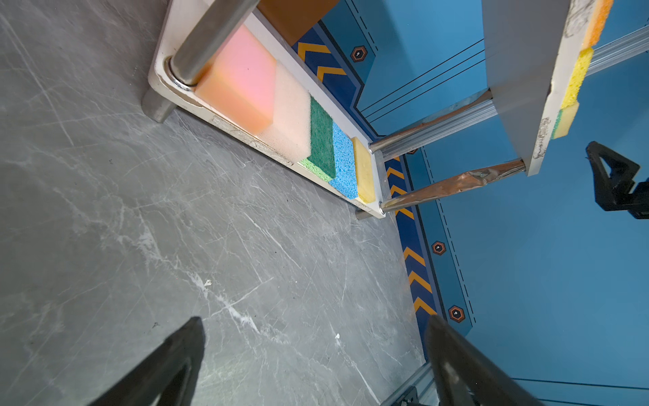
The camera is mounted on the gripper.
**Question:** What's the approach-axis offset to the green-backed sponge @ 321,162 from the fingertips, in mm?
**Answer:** Close to 253 mm.

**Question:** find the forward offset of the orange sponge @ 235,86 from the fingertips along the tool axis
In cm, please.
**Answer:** 17.4 cm.

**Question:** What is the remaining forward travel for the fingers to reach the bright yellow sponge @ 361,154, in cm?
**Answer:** 39.8 cm along the approach axis.

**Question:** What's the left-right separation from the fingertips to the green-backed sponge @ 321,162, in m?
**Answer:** 0.011 m right.

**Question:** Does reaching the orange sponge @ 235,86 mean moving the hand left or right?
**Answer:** Easy: left.

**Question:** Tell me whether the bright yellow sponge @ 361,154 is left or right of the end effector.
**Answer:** It's right for the bright yellow sponge @ 361,154.

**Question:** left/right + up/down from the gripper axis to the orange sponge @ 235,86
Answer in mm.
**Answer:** Move the gripper 73 mm left and 80 mm up.

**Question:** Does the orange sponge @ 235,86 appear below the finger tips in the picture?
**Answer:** No.

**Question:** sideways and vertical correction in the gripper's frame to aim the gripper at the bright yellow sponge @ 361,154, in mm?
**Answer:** Shift 100 mm right and 46 mm down.

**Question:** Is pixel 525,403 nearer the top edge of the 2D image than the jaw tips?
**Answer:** No.

